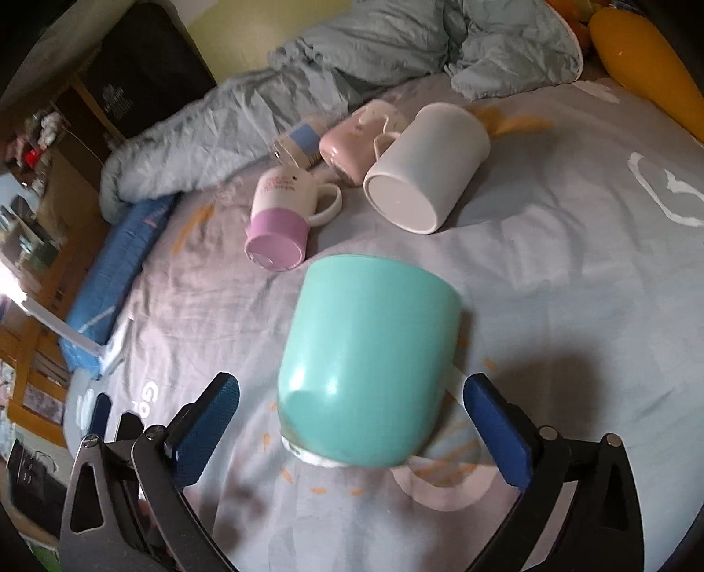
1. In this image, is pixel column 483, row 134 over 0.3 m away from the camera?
no
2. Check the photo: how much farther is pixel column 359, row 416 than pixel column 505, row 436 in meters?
0.034 m
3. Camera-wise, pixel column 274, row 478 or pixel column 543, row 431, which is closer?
pixel column 543, row 431
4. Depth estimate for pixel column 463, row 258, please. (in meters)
0.192 m
